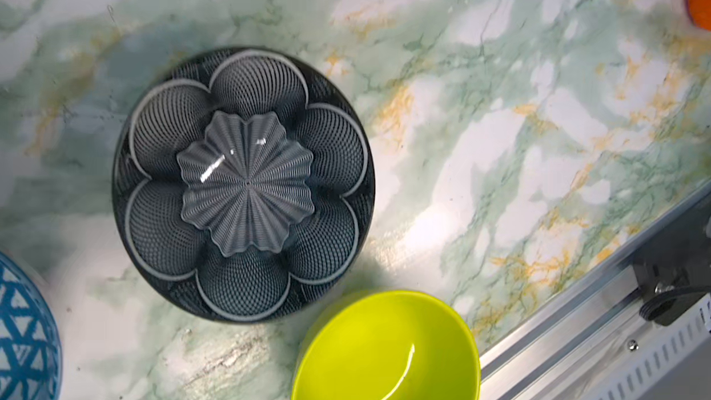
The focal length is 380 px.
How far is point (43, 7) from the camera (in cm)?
19.0
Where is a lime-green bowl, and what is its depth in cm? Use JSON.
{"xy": [387, 380], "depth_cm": 25.8}
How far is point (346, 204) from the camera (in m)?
0.20
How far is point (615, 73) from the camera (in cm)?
29.3
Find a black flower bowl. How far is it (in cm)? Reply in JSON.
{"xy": [242, 183], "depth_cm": 21.3}
